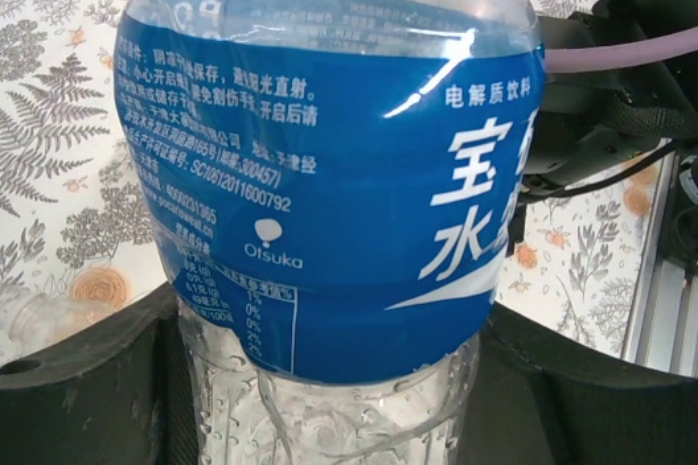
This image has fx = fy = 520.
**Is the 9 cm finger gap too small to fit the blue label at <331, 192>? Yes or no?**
no

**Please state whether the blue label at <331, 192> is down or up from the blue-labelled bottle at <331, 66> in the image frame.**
down

